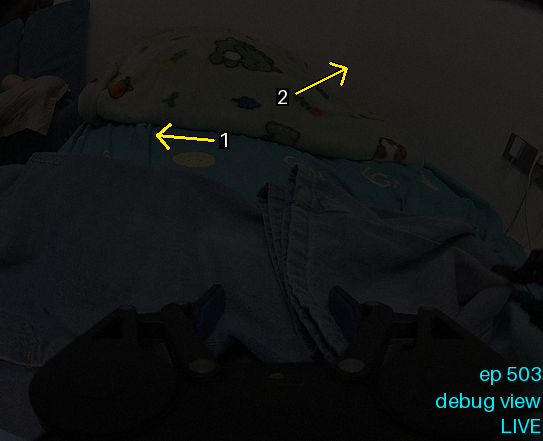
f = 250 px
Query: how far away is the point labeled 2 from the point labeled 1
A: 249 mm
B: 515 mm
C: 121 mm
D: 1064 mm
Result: D
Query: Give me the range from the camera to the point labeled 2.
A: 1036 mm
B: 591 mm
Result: A
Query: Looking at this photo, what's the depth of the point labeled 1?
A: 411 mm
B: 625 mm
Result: A
